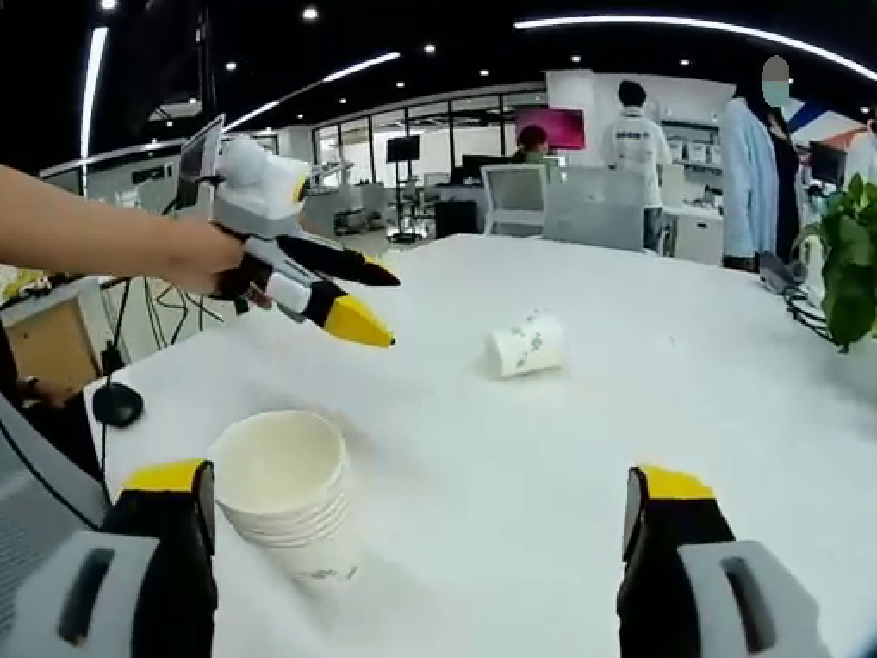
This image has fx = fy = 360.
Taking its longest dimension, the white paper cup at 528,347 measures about eight centimetres.
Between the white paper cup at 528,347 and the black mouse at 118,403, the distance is fifty-one centimetres.
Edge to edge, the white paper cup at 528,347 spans six centimetres.
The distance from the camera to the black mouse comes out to thirty-three centimetres.
